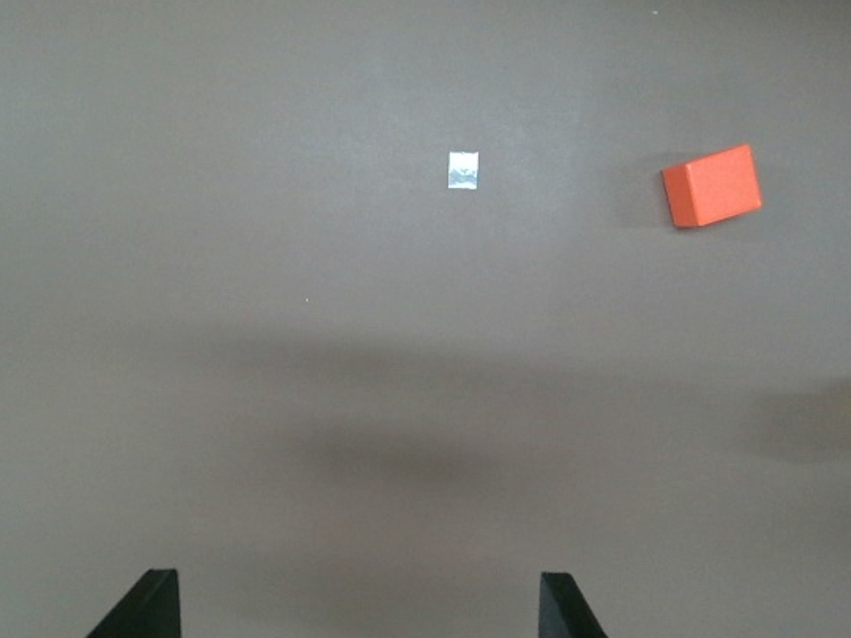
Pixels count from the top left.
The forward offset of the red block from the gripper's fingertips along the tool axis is 31 cm.
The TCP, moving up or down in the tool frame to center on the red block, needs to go 16 cm up.
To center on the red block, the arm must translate right.
